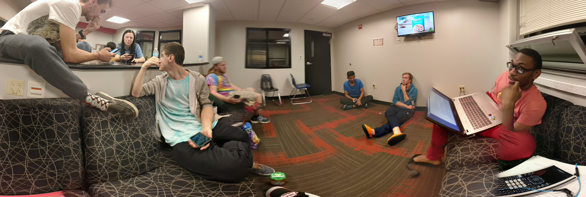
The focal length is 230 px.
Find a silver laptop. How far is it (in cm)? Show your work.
Location: (463, 112)
Endpoints: (427, 108), (501, 116)
Span in the image = sqrt((501 - 427)^2 + (116 - 108)^2) = 74 px
Physical span: about 43.6 cm
Distance from the camera = focal length * physical span / span in the image = 230 * 43.6 / 74 = 135.5 cm
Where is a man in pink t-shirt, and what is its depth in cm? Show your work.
Location: (512, 109)
Endpoints: (435, 164), (540, 74)
Span in the image = sqrt((540 - 435)^2 + (164 - 74)^2) = 138 px
Physical span: about 79.4 cm
Distance from the camera = focal length * physical span / span in the image = 230 * 79.4 / 138 = 132.3 cm
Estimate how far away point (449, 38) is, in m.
1.36
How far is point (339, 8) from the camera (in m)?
1.58
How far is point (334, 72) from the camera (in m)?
1.65
